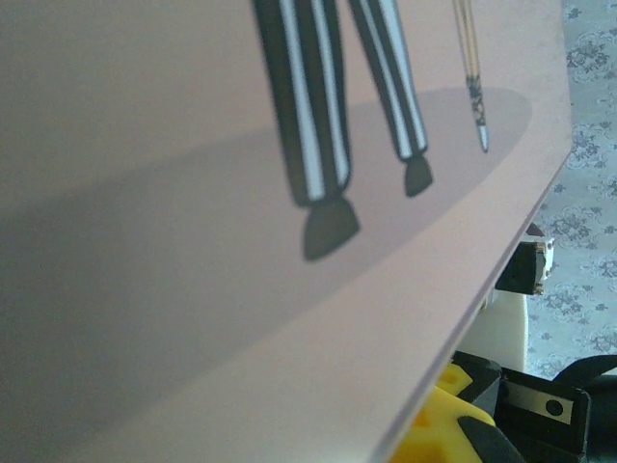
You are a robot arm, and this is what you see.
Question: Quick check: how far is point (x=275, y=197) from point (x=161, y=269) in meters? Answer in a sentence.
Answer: The distance separating point (x=275, y=197) and point (x=161, y=269) is roughly 0.018 metres.

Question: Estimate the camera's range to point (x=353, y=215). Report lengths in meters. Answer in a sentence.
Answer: The distance from the camera to point (x=353, y=215) comes out to 0.063 metres.

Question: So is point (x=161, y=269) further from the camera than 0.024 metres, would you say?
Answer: yep

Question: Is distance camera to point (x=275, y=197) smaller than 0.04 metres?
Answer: nope

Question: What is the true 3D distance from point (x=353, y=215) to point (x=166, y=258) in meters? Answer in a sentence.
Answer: Measured in 3D, the distance from point (x=353, y=215) to point (x=166, y=258) is 0.032 metres.

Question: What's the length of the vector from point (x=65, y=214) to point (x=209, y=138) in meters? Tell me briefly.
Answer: Straight-line distance, point (x=65, y=214) to point (x=209, y=138): 0.018 metres.

